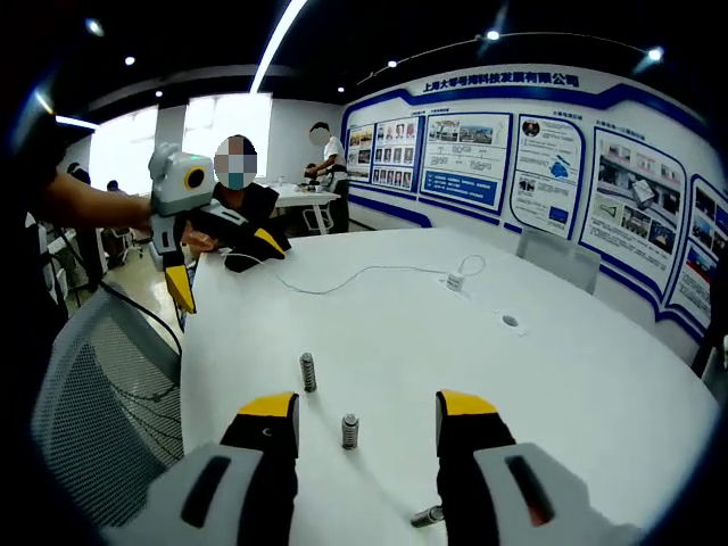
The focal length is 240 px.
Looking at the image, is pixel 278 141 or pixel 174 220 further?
pixel 278 141

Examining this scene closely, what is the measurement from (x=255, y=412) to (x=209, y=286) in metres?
0.52

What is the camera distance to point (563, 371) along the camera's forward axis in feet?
1.00

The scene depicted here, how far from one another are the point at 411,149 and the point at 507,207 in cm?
159.2

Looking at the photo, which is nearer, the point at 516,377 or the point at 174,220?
the point at 174,220

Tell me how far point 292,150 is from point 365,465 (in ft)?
15.88

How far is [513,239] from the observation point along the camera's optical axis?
1.98 meters

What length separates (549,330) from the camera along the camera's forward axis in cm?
42.7

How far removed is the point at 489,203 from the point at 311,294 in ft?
7.39

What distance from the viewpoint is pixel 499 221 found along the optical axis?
2059 mm

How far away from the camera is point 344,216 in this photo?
2.65 m

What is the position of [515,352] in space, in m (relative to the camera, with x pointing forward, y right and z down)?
(0.361, 0.267, 0.128)

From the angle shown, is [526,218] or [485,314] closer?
[485,314]

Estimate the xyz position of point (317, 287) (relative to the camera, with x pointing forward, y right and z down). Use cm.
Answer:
(52.6, -11.2, 1.3)

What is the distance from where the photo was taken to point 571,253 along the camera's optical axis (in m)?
0.76

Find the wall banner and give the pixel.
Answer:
[501, 82]

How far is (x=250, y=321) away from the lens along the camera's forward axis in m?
0.39

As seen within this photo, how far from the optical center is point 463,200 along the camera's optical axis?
2375 millimetres
